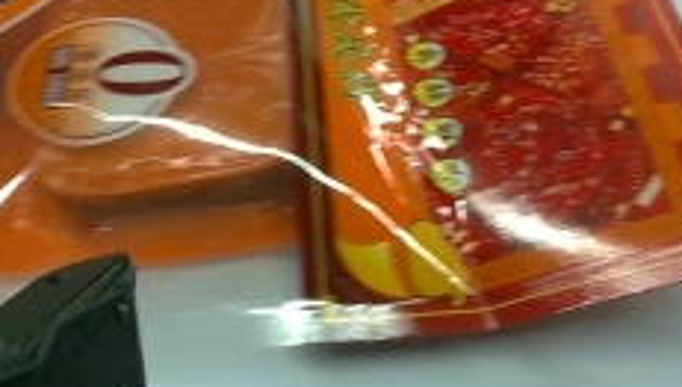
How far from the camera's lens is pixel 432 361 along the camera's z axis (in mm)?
127

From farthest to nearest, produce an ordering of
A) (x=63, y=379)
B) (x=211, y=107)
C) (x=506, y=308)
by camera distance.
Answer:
(x=211, y=107) → (x=506, y=308) → (x=63, y=379)

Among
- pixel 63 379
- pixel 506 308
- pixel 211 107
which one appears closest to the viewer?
pixel 63 379

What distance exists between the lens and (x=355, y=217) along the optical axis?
0.423 ft

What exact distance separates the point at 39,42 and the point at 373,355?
0.100m

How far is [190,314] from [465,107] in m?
0.075

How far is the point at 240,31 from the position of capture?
0.491 feet

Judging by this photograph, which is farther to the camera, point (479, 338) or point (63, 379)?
point (479, 338)

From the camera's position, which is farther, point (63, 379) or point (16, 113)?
point (16, 113)

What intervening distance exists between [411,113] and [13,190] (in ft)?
0.278

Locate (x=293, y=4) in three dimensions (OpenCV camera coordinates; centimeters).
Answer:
(-1.1, -4.4, 15.5)

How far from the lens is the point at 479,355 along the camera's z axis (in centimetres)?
12.7

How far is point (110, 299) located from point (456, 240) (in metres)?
0.069

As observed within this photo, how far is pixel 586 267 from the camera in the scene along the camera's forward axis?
0.378 ft

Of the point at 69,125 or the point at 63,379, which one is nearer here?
the point at 63,379

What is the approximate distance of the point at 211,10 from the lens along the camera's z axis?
15.3 cm

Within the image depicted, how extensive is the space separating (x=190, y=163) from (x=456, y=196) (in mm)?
55

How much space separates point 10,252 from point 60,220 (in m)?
0.012

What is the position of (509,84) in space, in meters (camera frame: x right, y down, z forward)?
(0.037, -0.024, 0.142)

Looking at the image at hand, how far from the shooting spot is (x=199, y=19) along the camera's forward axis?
151mm

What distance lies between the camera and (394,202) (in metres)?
0.130

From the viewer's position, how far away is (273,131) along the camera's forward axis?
0.136 m

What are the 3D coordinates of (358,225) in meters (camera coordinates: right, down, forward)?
(0.004, 0.007, 0.128)
